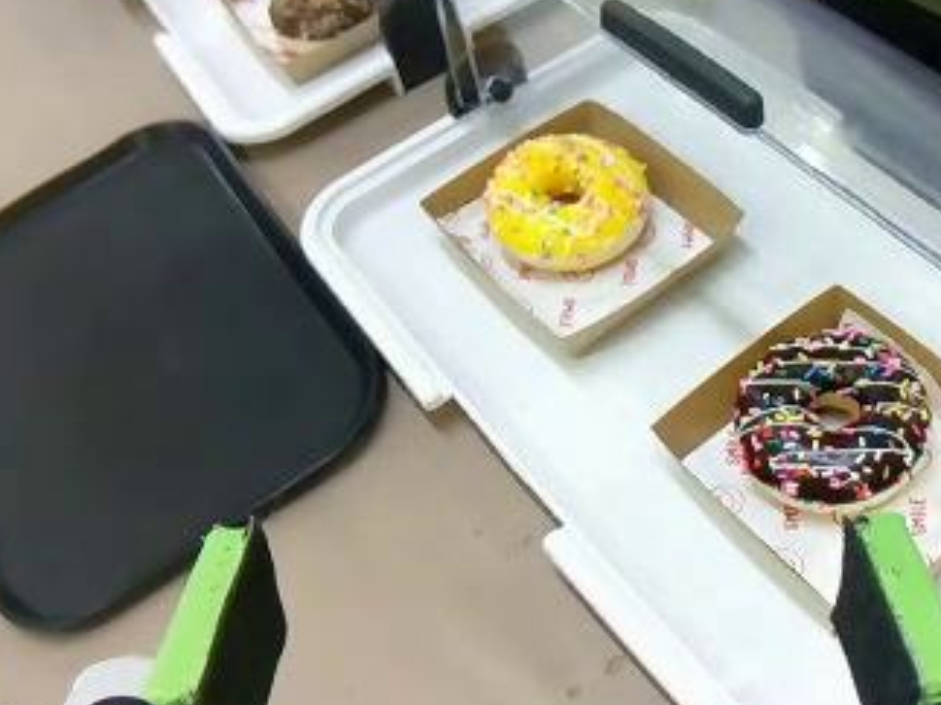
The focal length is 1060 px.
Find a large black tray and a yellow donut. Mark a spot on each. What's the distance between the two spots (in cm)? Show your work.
Large black tray: at (141, 365), depth ~ 58.6 cm
Yellow donut: at (569, 196), depth ~ 61.0 cm
Offset across the image ~ 27.8 cm
Depth offset = 61.0 - 58.6 = 2.4 cm
Total distance = sqrt(offset across the image**2 + depth offset**2) = sqrt(27.8**2 + 2.4**2) = 27.9 cm
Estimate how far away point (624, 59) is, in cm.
72.0
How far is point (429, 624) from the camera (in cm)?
46.7
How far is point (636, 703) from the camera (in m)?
0.43
